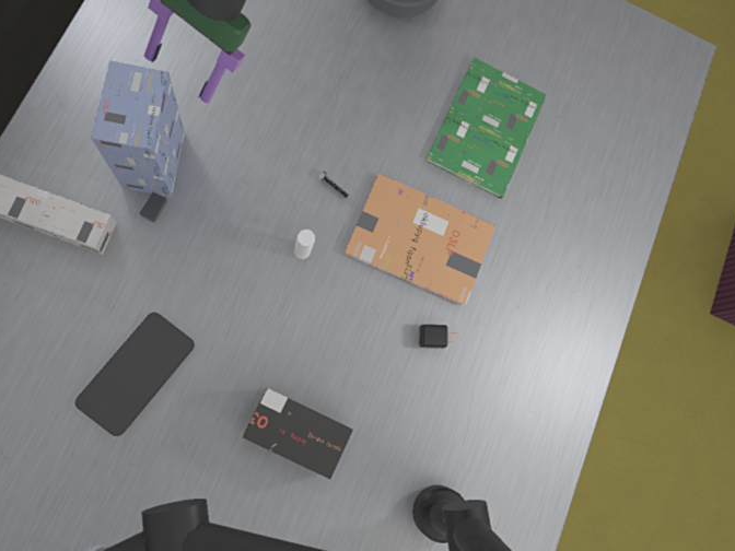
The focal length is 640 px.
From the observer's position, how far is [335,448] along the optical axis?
0.800m

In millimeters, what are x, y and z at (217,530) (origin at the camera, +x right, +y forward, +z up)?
(-120, 514, -204)

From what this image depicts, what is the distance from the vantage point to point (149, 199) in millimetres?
877

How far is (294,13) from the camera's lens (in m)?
0.979

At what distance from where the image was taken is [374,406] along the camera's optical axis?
0.889 m

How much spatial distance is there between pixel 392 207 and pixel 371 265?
8.9 cm

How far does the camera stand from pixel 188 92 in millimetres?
928

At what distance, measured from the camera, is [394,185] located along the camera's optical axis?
93.8 centimetres

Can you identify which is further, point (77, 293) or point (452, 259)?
point (452, 259)

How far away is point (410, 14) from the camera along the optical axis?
3.287 ft

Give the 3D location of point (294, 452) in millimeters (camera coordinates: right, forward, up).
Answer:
(-89, 791, -217)

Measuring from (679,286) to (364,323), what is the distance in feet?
4.551

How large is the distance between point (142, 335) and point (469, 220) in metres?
0.484

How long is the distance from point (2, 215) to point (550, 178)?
776 millimetres

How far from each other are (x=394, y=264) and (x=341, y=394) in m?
0.196

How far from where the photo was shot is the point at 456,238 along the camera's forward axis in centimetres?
93.9

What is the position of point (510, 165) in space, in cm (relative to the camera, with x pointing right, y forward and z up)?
(21.7, 98.0, 16.7)

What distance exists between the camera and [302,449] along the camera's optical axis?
2.601 ft

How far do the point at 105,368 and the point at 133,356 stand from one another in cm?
3.8
